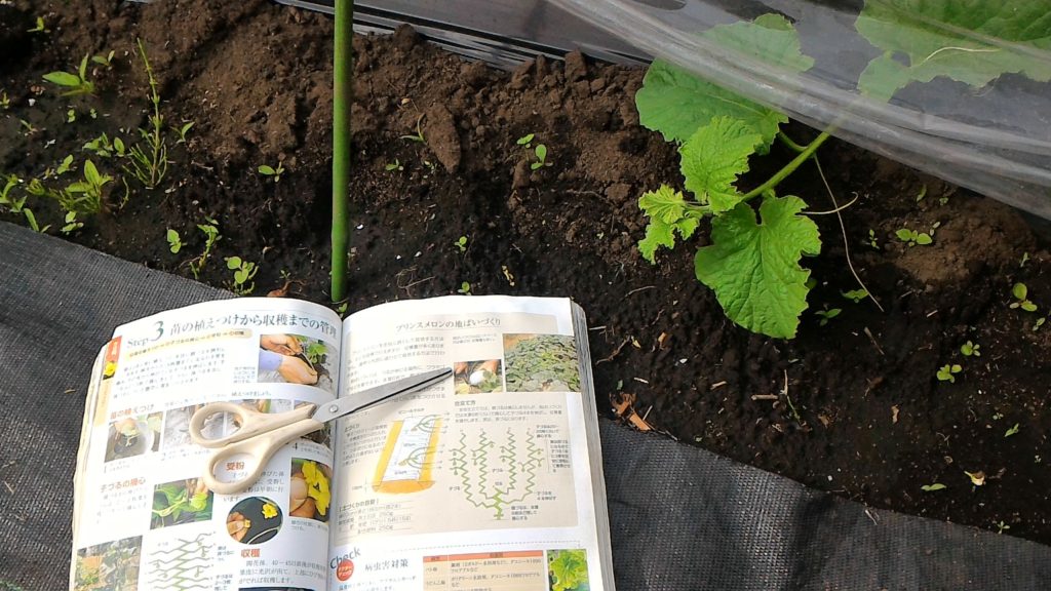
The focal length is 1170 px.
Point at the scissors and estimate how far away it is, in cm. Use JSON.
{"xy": [285, 427], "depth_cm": 73.8}
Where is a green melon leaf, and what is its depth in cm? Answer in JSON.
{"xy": [706, 99], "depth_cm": 84.3}
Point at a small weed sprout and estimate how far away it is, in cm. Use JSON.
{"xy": [151, 136], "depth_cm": 91.2}
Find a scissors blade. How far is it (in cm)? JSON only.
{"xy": [379, 394], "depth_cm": 75.8}
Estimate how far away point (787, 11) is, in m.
0.765
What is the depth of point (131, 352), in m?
0.785
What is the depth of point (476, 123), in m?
0.908
